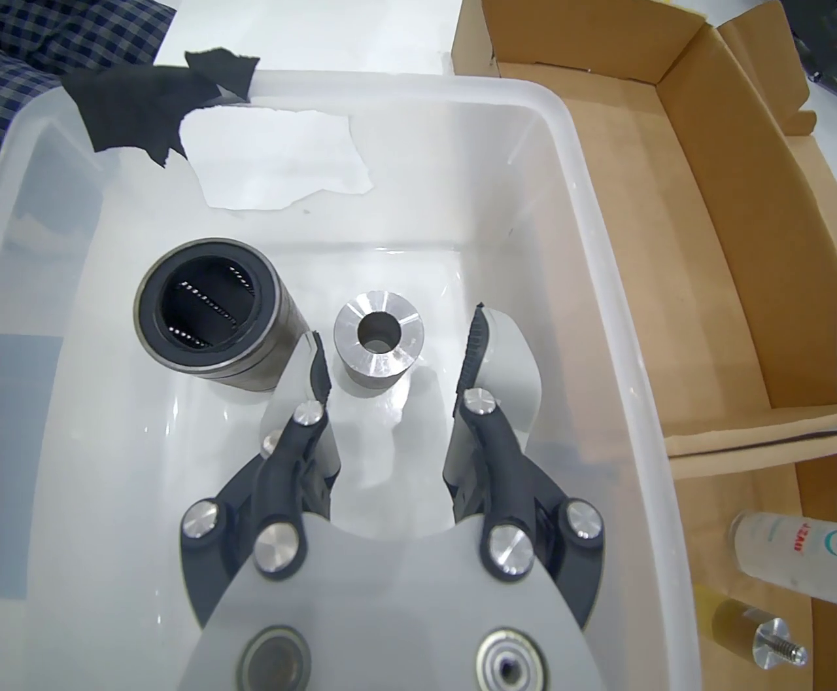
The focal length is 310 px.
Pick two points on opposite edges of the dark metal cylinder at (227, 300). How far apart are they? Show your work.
Real span ≈ 4.9 cm
Edge pixels: (185, 372), (256, 251)
Span in the image = √((256 - 185)² + (372 - 251)²) = 140 px
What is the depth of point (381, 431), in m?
0.172
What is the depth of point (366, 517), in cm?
16.1
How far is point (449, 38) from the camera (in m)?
0.264
